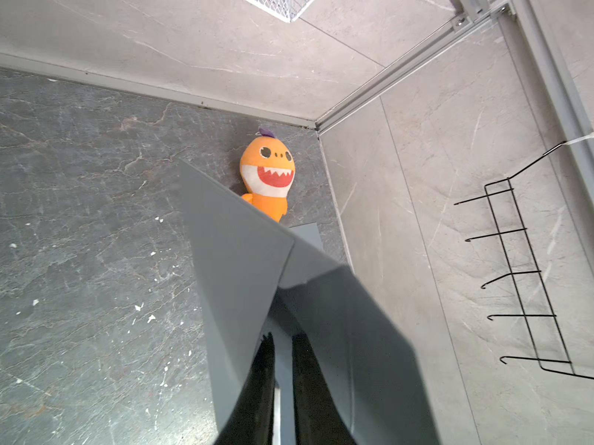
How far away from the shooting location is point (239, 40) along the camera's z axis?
415 millimetres

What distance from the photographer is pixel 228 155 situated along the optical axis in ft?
1.70

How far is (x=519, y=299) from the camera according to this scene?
0.52 m

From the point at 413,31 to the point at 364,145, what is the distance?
0.27 m

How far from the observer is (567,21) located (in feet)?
1.43

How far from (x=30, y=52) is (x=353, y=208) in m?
0.74

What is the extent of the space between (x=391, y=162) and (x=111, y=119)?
63.0cm

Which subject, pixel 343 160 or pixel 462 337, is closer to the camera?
pixel 462 337

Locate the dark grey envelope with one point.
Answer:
[237,269]

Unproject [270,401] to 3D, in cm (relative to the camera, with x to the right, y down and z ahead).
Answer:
(-0.8, 4.7, 7.2)

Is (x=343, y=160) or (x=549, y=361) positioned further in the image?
(x=343, y=160)

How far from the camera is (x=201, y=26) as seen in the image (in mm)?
368

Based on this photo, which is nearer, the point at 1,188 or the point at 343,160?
the point at 1,188

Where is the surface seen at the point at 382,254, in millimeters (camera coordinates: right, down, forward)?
(243, 83, 730)

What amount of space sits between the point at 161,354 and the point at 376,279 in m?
0.58

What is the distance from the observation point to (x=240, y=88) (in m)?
0.54

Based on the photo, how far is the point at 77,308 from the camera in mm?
311

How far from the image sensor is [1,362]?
26.1cm
